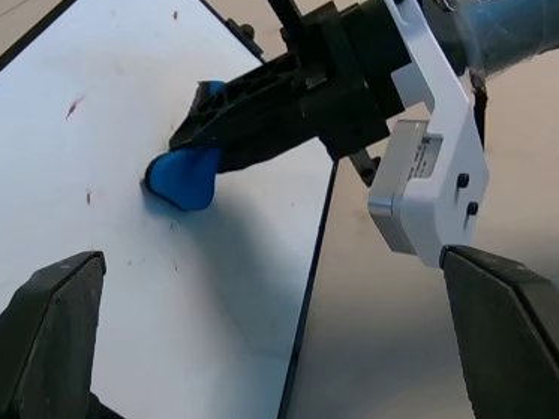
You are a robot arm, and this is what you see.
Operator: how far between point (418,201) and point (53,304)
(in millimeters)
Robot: 152 millimeters
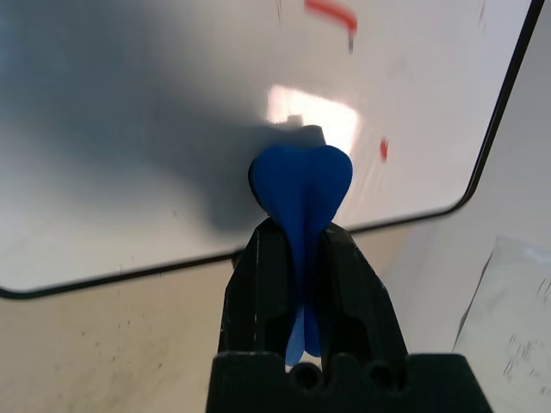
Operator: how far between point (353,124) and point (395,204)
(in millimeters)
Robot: 47 millimeters
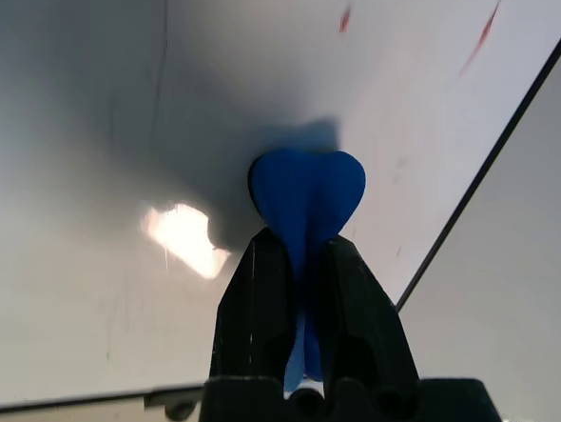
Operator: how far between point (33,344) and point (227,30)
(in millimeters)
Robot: 112 millimeters
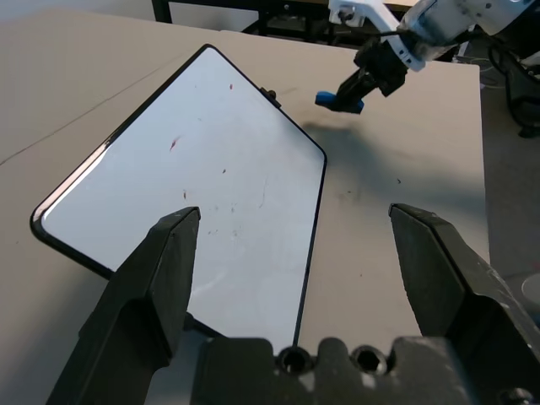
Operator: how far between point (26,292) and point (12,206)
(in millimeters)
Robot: 128 millimeters
